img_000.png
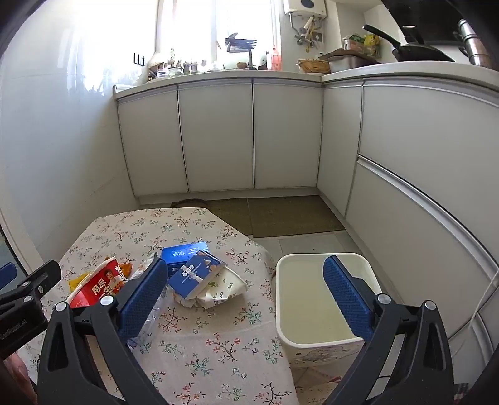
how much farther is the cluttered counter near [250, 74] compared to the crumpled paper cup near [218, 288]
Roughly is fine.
50 centimeters

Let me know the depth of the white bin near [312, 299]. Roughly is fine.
45 centimeters

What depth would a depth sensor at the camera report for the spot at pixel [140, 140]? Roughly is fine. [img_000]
96 centimeters

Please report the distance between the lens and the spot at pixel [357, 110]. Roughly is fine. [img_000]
62 centimeters

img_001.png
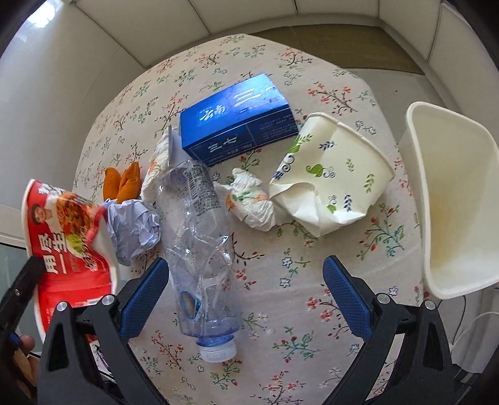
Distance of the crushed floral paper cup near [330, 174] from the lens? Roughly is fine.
13 centimeters

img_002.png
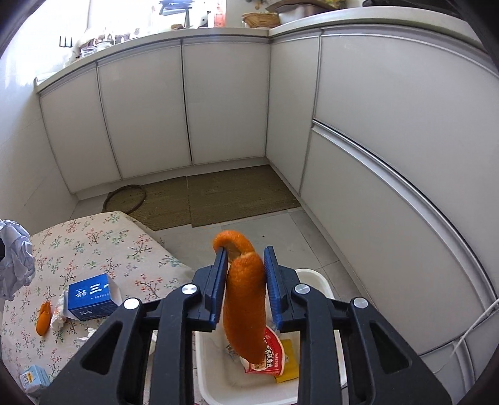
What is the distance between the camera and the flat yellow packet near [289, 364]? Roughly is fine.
34 centimeters

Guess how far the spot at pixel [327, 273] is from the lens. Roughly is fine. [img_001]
10 centimeters

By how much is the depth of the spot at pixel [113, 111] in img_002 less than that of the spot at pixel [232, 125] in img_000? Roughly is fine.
32 centimeters

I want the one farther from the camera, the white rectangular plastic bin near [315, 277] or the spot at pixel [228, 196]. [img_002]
the spot at pixel [228, 196]

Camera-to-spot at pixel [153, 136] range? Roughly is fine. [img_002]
79 centimeters

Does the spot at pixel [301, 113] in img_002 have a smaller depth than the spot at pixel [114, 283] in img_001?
no

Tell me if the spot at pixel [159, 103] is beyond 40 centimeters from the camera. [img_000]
yes

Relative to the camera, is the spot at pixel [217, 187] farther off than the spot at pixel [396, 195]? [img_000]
yes

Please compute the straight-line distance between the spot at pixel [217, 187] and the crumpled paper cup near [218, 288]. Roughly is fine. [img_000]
87 centimeters

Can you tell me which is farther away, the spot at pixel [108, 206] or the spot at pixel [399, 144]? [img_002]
the spot at pixel [108, 206]

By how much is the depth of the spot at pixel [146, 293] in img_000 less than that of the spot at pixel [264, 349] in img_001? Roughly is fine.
6 centimeters

